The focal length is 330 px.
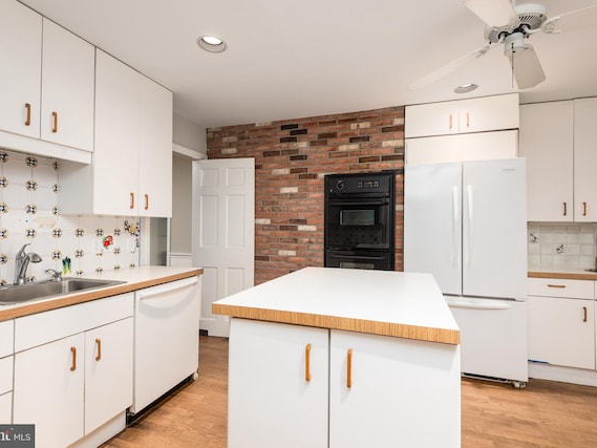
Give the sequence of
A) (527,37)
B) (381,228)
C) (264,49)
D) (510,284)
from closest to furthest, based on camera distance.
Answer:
(527,37) → (264,49) → (510,284) → (381,228)

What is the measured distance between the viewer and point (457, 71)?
8.14ft

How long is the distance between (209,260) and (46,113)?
2.31 m

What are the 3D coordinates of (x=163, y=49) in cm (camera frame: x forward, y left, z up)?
(217, 89, 115)

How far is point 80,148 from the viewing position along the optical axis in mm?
2031

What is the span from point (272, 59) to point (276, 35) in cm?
30

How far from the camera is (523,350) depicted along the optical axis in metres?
2.65

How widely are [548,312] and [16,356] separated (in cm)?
363

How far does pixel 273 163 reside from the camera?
3.73 m

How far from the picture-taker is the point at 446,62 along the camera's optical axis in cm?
234

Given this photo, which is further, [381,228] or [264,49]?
[381,228]

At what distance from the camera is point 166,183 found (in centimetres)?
282

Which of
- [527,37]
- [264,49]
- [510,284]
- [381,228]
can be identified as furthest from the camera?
[381,228]

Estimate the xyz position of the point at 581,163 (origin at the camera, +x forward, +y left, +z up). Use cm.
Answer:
(296, -253, 54)

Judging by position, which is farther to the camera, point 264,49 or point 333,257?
point 333,257

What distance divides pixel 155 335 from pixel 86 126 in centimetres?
143

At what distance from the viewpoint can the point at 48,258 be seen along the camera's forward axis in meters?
2.14

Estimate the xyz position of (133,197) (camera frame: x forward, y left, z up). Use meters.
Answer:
(2.45, 1.22, 0.19)

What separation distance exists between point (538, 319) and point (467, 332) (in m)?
0.65

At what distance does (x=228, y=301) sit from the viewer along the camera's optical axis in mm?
1341

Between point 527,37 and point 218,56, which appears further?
point 218,56

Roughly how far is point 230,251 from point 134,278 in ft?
5.12

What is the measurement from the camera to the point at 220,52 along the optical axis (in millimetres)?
2218
